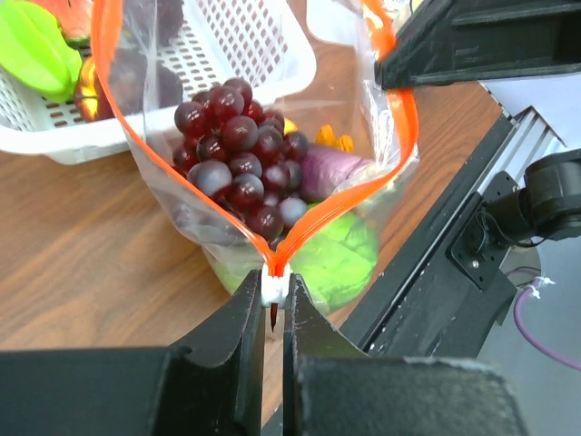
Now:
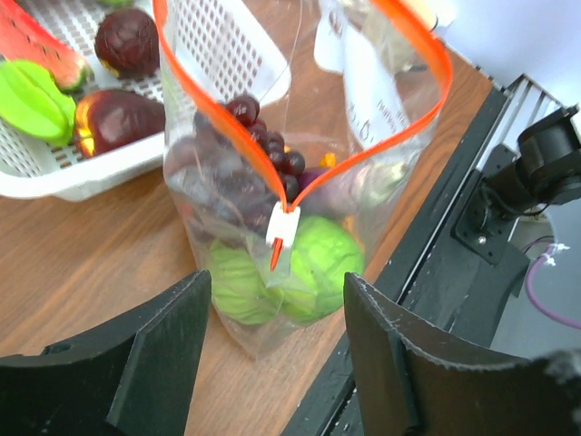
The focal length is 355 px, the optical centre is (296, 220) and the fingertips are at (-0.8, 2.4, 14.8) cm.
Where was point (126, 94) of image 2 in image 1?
[139, 59]
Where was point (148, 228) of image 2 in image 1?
[142, 204]
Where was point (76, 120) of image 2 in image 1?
[81, 77]
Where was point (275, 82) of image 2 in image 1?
[299, 72]
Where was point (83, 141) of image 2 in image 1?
[85, 101]
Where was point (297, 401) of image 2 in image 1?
[274, 405]
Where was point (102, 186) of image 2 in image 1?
[98, 153]
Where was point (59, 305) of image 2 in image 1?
[34, 275]
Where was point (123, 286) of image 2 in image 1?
[107, 263]
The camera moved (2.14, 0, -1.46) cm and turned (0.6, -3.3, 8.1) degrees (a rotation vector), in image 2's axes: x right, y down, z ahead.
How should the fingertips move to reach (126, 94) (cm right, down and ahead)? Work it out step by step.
Same point in image 1: (139, 59)
Lens distortion: small
Without the rotation = (139, 59) rotated by (-0.6, 3.3, -8.1) degrees = (143, 89)
Disparity in x = 143 − 126 = 17 px
Pixels from centre = 143 − 296 = -153 px
Depth = (focal length × move right − pixels from centre × move ahead) / disparity = (355 × 2.14 − (-153) × (-1.46)) / 17 = (759.7 − 223.38) / 17 = 536.32 / 17 = 31.5 cm
Right of the camera ≈ -15.3 cm
Down from the camera ≈ -11.3 cm
Offset = (right, down, depth) − fingertips = (-15.3, -11.3, 31.5) − (-0.8, 2.4, 14.8) = (-14.5, -13.7, 16.7) cm
Is that point where the fingertips would close? no
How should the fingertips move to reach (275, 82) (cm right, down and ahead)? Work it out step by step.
Same point in image 1: (299, 72)
Lens distortion: small
Without the rotation = (299, 72) rotated by (-0.6, 3.3, -8.1) degrees = (299, 76)
Disparity in x = 299 − 275 = 24 px
Pixels from centre = 299 − 296 = 3 px
Depth = (focal length × move right − pixels from centre × move ahead) / disparity = (355 × 2.14 − 3 × (-1.46)) / 24 = (759.7 − (-4.38)) / 24 = 764.08 / 24 = 31.8 cm
Right of the camera = (x − centre x) × depth / focal length = (275 − 296) × 31.8 / 355 = -1.9 cm
Down from the camera = (y − centre y) × depth / focal length = (82 − 220) × 31.8 / 355 = -12.4 cm
Offset = (right, down, depth) − fingertips = (-1.9, -12.4, 31.8) − (-0.8, 2.4, 14.8) = (-1.1, -14.8, 17.0) cm
Is that point where the fingertips would close? no
